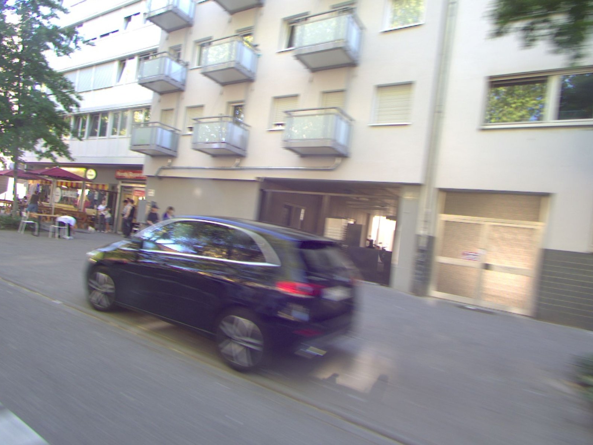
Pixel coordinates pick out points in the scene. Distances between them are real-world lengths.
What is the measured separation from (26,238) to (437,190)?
1363 centimetres

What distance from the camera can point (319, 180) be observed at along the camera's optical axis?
39.4 feet

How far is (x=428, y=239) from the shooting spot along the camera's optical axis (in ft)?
33.5

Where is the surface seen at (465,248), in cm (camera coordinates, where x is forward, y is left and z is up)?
(1009, -461, -68)

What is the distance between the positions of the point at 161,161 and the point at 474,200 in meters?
12.8

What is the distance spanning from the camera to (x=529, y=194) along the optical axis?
933 centimetres

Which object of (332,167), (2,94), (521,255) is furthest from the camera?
(2,94)

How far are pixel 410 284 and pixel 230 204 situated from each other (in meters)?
7.38

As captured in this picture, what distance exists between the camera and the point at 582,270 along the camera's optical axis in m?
8.43

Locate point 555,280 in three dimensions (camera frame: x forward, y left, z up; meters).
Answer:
(8.67, -6.05, -1.30)

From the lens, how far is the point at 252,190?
13673 mm

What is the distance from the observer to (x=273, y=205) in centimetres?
1482

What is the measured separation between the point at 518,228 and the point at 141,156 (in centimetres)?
1569

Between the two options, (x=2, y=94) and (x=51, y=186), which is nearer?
(x=2, y=94)

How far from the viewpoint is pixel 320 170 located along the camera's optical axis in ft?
39.2

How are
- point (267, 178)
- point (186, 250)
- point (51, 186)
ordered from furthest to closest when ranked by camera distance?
point (51, 186)
point (267, 178)
point (186, 250)

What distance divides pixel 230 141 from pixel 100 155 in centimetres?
1047

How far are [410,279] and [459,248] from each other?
1.54 m

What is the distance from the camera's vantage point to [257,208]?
13.6 m

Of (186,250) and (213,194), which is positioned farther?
(213,194)

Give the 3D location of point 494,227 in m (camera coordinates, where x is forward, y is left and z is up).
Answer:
(9.82, -5.23, -0.13)

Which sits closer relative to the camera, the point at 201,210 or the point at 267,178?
the point at 267,178

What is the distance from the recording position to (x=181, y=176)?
610 inches
